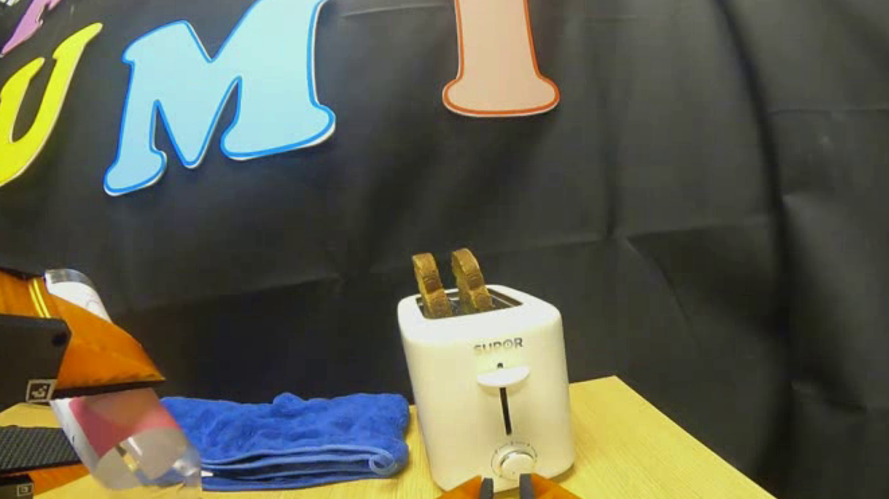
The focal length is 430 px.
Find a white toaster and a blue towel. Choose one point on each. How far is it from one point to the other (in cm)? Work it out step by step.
White toaster: at (490, 382), depth ≈ 30.2 cm
Blue towel: at (292, 443), depth ≈ 37.7 cm
Offset in the image plane ≈ 22.6 cm
Depth offset = 37.7 - 30.2 = 7.5 cm
Straight-line distance = √(offset in the image plane² + depth offset²) = √(22.6² + 7.5²) = 23.8 cm
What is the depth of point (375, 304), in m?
0.522
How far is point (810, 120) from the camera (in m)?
0.371
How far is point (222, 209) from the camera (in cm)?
44.7
